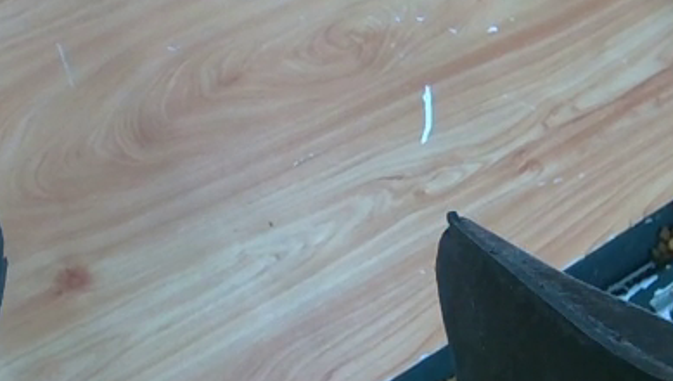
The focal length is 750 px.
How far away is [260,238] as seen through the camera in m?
0.374

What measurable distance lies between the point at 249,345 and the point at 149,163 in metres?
0.101

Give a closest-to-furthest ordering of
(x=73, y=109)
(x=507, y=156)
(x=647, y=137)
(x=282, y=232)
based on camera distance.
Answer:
(x=73, y=109)
(x=282, y=232)
(x=507, y=156)
(x=647, y=137)

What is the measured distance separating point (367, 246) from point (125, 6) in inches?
6.92

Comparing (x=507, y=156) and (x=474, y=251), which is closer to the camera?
(x=474, y=251)

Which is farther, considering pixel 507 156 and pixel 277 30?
pixel 507 156

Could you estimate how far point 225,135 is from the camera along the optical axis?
377 mm

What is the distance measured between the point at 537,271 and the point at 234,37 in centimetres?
29.7

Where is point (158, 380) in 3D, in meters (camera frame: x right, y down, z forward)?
(-0.083, 0.088, 0.345)

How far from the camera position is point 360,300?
0.389m

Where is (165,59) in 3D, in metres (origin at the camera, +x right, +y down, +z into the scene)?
(-0.088, -0.067, 0.371)

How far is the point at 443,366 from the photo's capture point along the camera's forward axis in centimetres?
40.4

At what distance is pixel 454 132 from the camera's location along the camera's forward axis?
1.401 feet

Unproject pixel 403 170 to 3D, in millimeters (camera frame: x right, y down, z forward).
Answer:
(34, -11, 411)

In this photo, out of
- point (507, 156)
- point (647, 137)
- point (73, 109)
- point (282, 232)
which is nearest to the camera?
point (73, 109)

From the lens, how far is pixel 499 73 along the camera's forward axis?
445mm

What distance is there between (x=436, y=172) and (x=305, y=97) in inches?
3.27

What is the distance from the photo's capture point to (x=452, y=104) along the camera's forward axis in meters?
0.430

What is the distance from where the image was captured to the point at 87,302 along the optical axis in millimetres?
338

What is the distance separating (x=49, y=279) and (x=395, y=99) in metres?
0.205

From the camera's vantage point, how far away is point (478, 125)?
43.3 cm

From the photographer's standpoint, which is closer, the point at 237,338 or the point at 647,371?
the point at 647,371

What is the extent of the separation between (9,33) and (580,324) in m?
0.323
